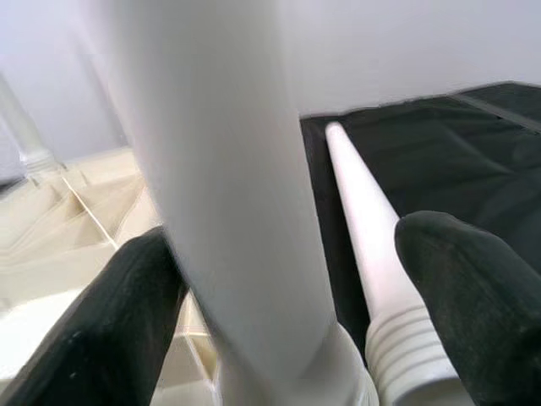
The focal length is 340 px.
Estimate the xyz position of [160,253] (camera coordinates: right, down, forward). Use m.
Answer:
(-0.023, 0.011, 0.071)

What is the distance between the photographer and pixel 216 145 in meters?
0.059

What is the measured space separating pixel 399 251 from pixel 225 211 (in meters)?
0.056

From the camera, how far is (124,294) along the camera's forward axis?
63 mm

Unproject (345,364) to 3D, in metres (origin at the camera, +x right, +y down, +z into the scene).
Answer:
(0.019, 0.042, 0.087)

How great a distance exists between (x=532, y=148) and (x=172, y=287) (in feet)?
1.258

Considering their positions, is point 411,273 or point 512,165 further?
point 512,165

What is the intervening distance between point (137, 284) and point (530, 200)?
0.906 ft

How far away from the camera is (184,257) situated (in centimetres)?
7.2

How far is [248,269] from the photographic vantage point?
68 mm

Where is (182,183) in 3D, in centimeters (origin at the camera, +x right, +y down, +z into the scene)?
(-1.6, -0.3, 6.3)

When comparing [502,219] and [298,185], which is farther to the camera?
[502,219]

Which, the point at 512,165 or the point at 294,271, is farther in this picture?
the point at 512,165

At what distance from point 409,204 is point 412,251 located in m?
0.209

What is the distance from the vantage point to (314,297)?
7.9cm

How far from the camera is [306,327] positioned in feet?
0.254

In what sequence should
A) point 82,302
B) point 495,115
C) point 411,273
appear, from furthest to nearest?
1. point 495,115
2. point 411,273
3. point 82,302

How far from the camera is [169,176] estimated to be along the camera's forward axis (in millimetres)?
64

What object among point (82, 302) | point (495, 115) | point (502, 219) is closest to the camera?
point (82, 302)

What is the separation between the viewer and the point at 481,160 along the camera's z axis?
12.98 inches

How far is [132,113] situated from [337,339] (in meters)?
0.071

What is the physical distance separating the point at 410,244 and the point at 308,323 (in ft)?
0.113

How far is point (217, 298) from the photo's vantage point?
0.236 feet
